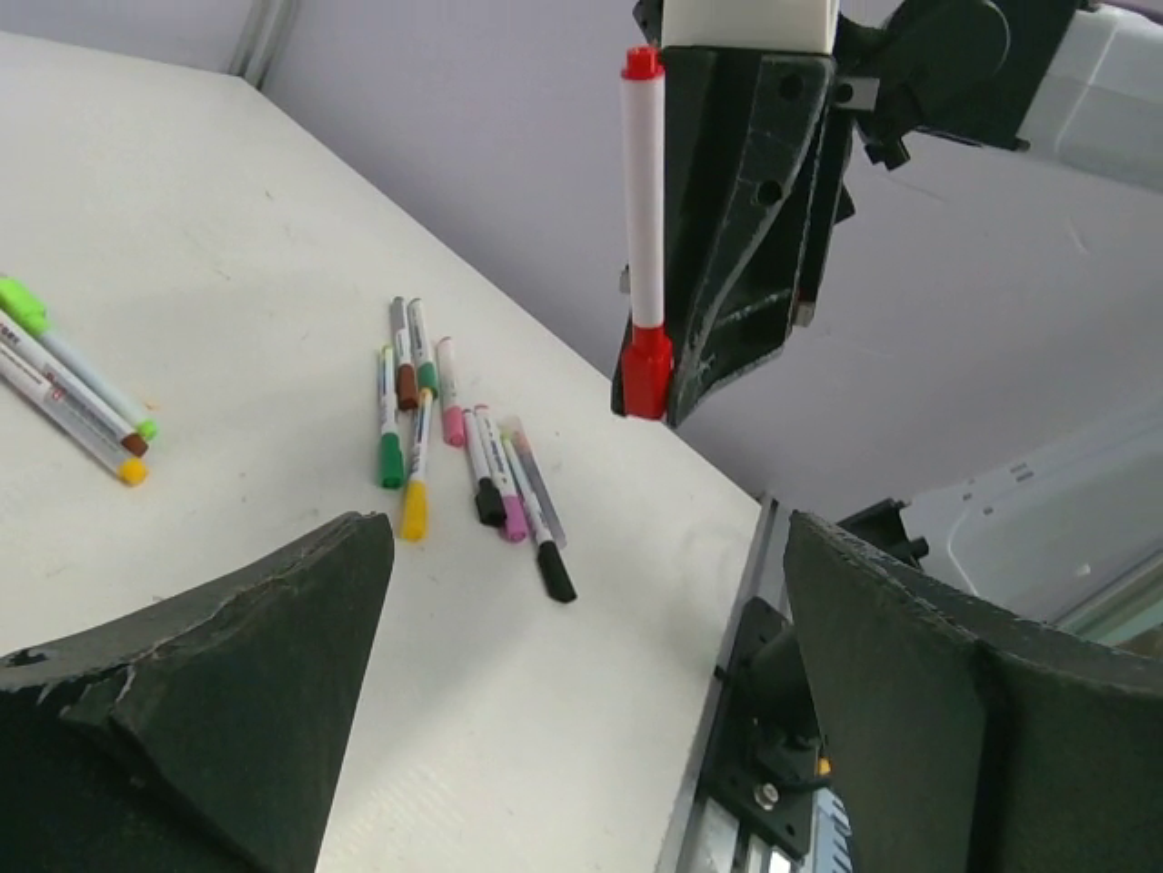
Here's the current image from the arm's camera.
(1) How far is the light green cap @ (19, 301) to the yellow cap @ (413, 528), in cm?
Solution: Around 21.6 centimeters, point to point.
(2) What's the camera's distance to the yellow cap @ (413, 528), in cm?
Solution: Around 38.5 centimeters.
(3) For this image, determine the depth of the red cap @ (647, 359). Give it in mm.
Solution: Roughly 210 millimeters from the viewpoint.
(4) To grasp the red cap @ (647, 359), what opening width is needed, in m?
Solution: I'd put it at 0.015 meters.
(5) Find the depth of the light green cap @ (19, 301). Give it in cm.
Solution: Depth: 33.6 centimeters.
